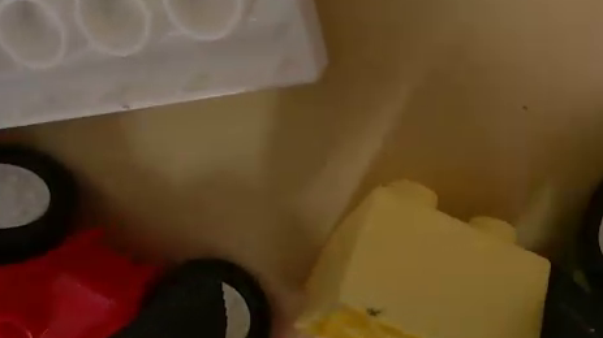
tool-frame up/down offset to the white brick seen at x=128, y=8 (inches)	2.0 up
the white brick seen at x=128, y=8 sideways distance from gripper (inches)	1.6 left
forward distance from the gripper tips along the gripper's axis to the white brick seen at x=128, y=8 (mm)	14
